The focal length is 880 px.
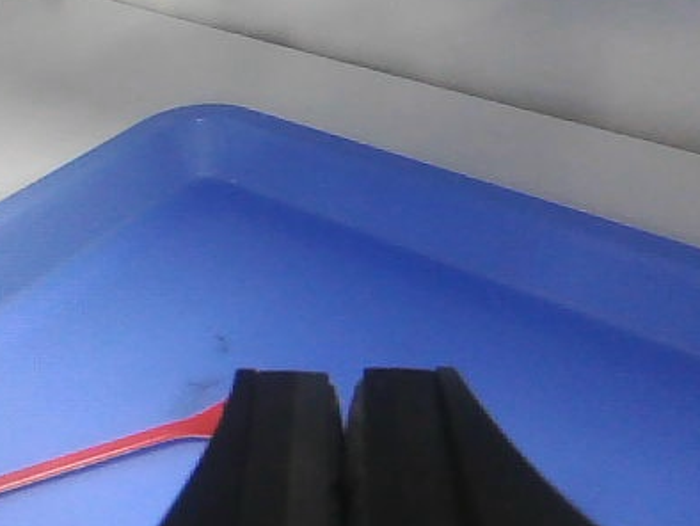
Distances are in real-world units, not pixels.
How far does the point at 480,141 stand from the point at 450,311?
145mm

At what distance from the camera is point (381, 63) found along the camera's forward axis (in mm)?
530

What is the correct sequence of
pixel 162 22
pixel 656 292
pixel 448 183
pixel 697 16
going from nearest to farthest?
pixel 656 292 → pixel 448 183 → pixel 697 16 → pixel 162 22

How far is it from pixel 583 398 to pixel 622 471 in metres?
0.031

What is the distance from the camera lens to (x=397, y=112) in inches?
19.13

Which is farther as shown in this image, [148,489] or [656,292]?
[656,292]

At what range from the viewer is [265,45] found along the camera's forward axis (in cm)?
57.1

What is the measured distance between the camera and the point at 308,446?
0.324 ft

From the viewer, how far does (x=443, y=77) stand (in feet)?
1.669

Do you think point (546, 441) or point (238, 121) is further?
point (238, 121)

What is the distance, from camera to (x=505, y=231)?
0.352m

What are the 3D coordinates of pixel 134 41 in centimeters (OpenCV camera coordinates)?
(-14.5, -14.9, 58.2)

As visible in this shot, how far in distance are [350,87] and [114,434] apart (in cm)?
28.1

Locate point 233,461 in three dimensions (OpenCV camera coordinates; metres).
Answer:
(-0.012, 0.021, 0.096)

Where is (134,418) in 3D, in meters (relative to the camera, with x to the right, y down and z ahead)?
(-0.073, 0.052, 0.303)

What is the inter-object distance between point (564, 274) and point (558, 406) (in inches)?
2.32

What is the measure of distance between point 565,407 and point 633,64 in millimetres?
212

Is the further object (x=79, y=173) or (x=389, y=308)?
(x=79, y=173)

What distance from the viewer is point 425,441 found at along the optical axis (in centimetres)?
10.2

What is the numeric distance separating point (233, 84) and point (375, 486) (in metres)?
0.456

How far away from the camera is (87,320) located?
1.130 feet

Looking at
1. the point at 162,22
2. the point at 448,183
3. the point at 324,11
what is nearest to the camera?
the point at 448,183

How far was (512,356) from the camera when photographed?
32.4 centimetres
